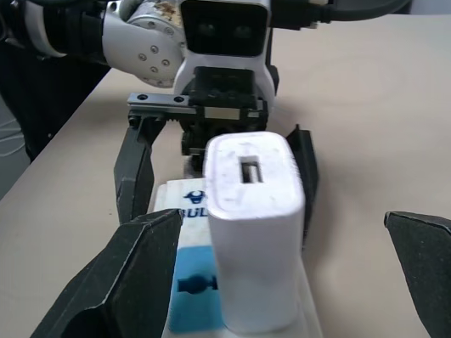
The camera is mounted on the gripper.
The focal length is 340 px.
> To grasp the white charger at (254, 183), what opening width is needed in m? Digits only.
0.025
> Find the distance between the white charger at (254, 183) and the power strip at (195, 327). Measure in m. Digits only.
0.054
> What is the longest measurement of the white charger at (254, 183) in m? Digits only.
0.066
> I'd like the distance from the camera to the white charger at (254, 183). Measure in m. Digits only.
0.095
